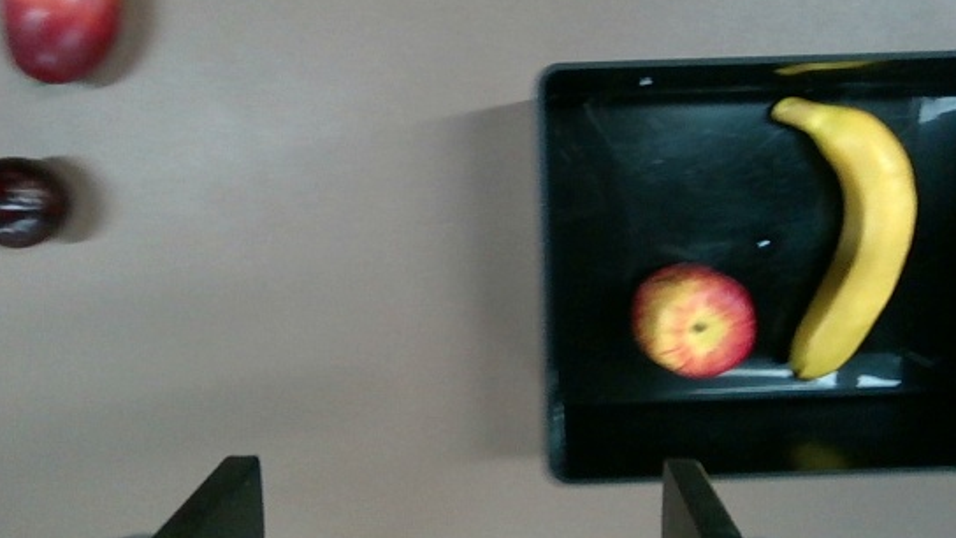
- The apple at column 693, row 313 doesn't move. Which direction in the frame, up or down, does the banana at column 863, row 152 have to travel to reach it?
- Down.
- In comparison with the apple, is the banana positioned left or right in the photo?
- Right.
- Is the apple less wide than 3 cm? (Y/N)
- N.
